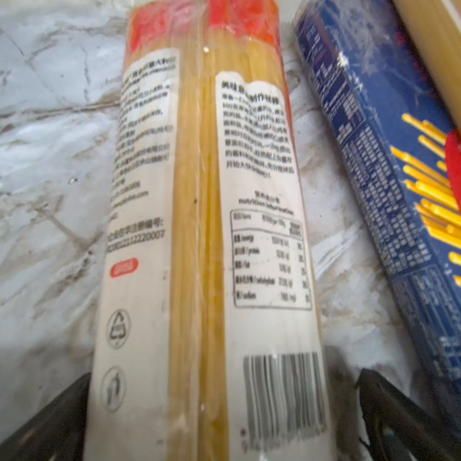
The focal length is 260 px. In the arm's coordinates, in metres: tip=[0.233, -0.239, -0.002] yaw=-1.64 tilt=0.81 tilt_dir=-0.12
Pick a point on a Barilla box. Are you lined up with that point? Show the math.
Barilla box: pixel (405, 260)
Going straight down, the gripper lands at: (227, 390)
Offset right in the picture ≈ 0.064 m
Offset up in the picture ≈ 0.042 m
Picture right, in the arm's axes = (cos(yaw), sin(yaw)) = (cos(-1.64), sin(-1.64)) = (-0.069, -0.998)
Picture up, in the arm's axes = (-sin(yaw), cos(yaw)) = (0.998, -0.069)
Move = offset right × picture right + offset up × picture up = 0.064 × (-0.069, -0.998) + 0.042 × (0.998, -0.069) = (0.037, -0.067) m
New position = tip + move = (0.233, -0.239) + (0.037, -0.067) = (0.270, -0.306) m
Length of the move = √(0.037² + (-0.067)²) = 0.077 m
Lined up (within 0.02 m)? 0.077 ≥ 0.02, so no
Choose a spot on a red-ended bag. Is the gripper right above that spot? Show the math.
Red-ended bag: pixel (205, 200)
Going straight down, the gripper lands at: (227, 390)
Offset right in the picture ≈ -0.009 m
Offset up in the picture ≈ 0.057 m
Picture right, in the arm's axes = (cos(yaw), sin(yaw)) = (cos(-1.64), sin(-1.64)) = (-0.069, -0.998)
Picture up, in the arm's axes = (-sin(yaw), cos(yaw)) = (0.998, -0.069)
Move = offset right × picture right + offset up × picture up = -0.009 × (-0.069, -0.998) + 0.057 × (0.998, -0.069) = (0.058, 0.005) m
New position = tip + move = (0.233, -0.239) + (0.058, 0.005) = (0.291, -0.234) m
Length of the move = √(0.058² + 0.005²) = 0.058 m
Lined up (within 0.02 m)? 0.058 ≥ 0.02, so no
